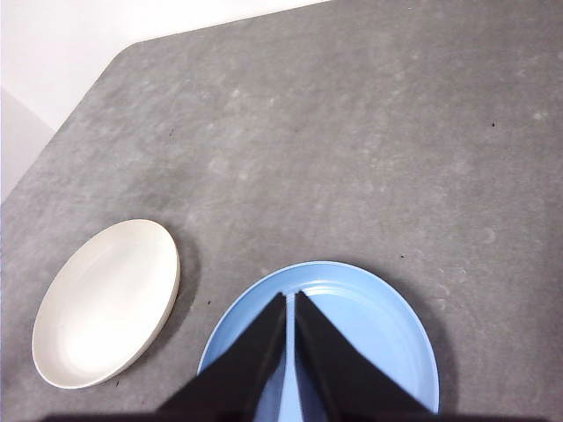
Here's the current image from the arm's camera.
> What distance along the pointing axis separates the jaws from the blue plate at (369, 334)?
16.2 centimeters or so.
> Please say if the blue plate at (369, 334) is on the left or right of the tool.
Right, I think.
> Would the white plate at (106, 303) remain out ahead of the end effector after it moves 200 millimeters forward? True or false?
True
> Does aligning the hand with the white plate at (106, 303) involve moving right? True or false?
False
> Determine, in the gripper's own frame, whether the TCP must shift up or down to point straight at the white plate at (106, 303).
The gripper should go down.
